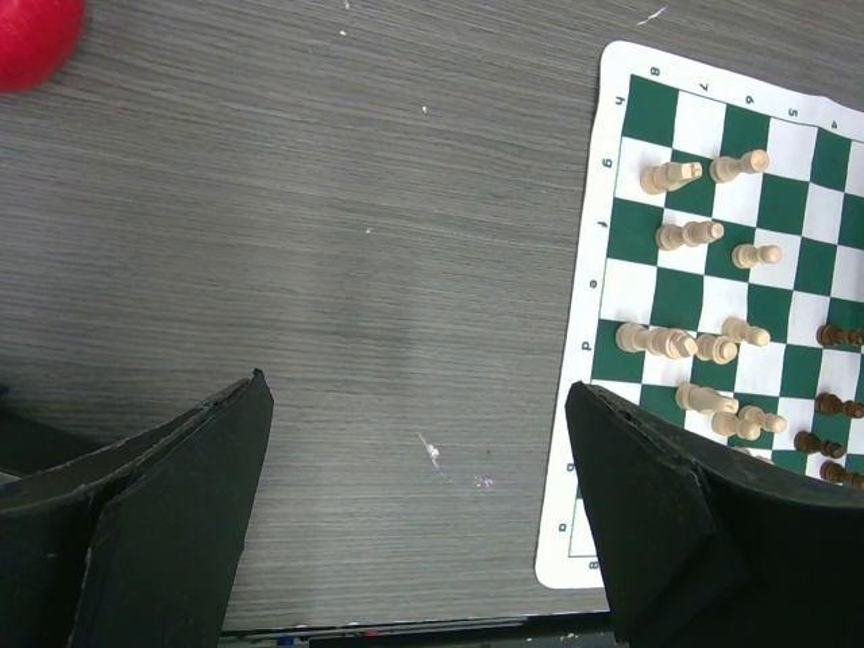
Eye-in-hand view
1. Which way should the board at pixel (667, 107) slide to reach the farther side edge of the photo, right or left?
left
2. To line the red fruit at pixel (41, 30) up horizontally with the dark brown pawn at pixel (807, 444) in the image, which way should it not slide, right or left?
left
3. Is a small rightward camera yaw a good way to centre the red fruit at pixel (41, 30)?
no
4. Where would the dark brown pawn at pixel (807, 444) land, bottom or top, once the image is given a quarter-turn clockwise?
bottom
